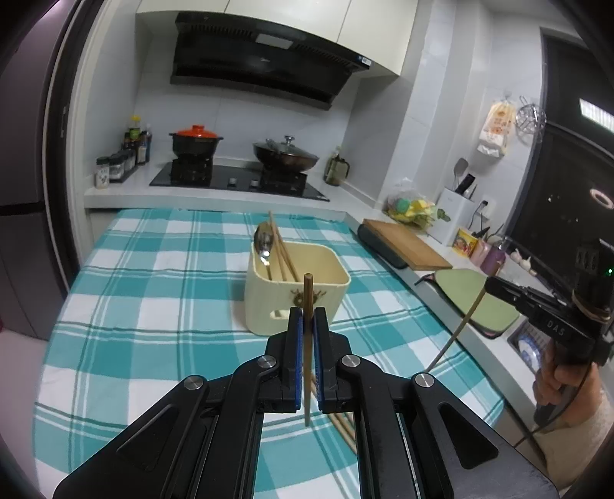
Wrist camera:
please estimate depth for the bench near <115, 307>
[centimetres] 32.2 cm
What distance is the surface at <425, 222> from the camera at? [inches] 39.1 in
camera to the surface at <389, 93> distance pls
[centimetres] 96.0 cm
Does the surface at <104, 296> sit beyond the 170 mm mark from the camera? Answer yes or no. yes
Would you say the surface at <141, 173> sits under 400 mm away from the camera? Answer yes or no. no
